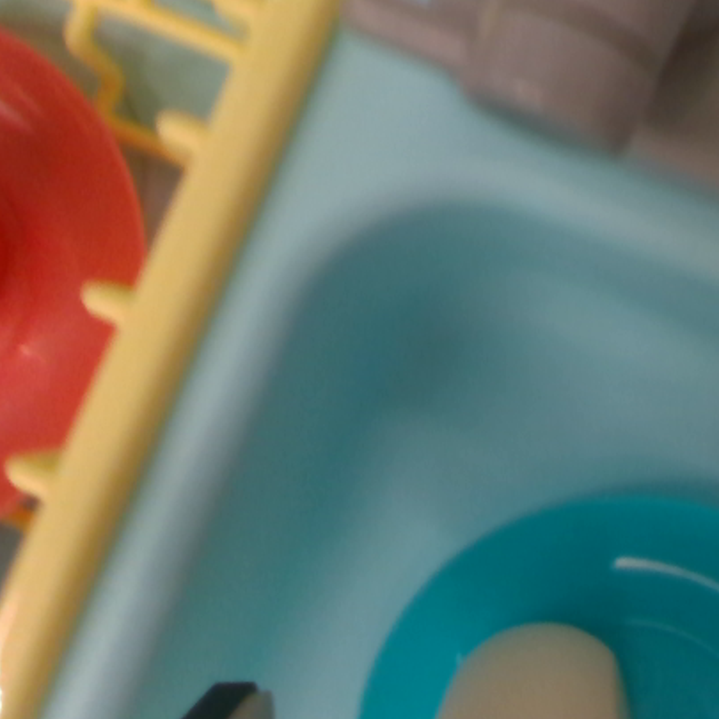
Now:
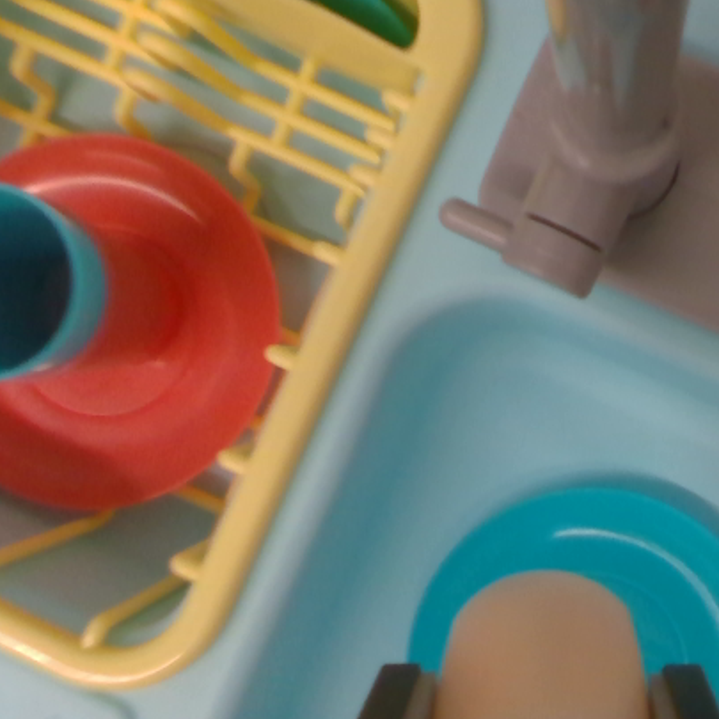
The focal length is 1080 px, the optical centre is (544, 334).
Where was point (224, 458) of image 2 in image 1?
[16, 472]
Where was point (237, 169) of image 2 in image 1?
[76, 41]
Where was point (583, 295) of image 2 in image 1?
[615, 153]
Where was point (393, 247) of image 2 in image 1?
[288, 121]
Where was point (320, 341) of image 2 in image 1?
[170, 279]
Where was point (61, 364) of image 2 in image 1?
out of view
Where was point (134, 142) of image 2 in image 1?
out of view
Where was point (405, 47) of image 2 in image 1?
out of view
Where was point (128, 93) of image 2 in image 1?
out of view
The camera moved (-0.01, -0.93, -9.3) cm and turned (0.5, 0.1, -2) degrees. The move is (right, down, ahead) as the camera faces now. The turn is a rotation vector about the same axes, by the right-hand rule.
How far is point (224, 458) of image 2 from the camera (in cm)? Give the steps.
Match in image 1: (16, 472)
Lens distortion: small
Corrected for the turn = (16, 472) rotated by (-0.5, -0.1, 2) degrees = (8, 463)
Disparity in x = 8 - 224 = -216 px
Pixels from centre = 8 - 544 = -536 px
Depth = (focal length × move right - pixels from centre × move ahead) / disparity = (1080 × (-0.01) - (-536) × (-9.3)) / (-216) = (-10.8 - 4984.8) / (-216) = -4995.6 / (-216) = 23.1 cm
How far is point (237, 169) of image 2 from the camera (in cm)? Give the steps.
Match in image 1: (76, 41)
Lens distortion: small
Corrected for the turn = (76, 41) rotated by (-0.5, -0.1, 2) degrees = (85, 35)
Disparity in x = 85 - 237 = -152 px
Pixels from centre = 85 - 544 = -459 px
Depth = (focal length × move right - pixels from centre × move ahead) / disparity = (1080 × (-0.01) - (-459) × (-9.3)) / (-152) = (-10.8 - 4268.7) / (-152) = -4279.5 / (-152) = 28.2 cm
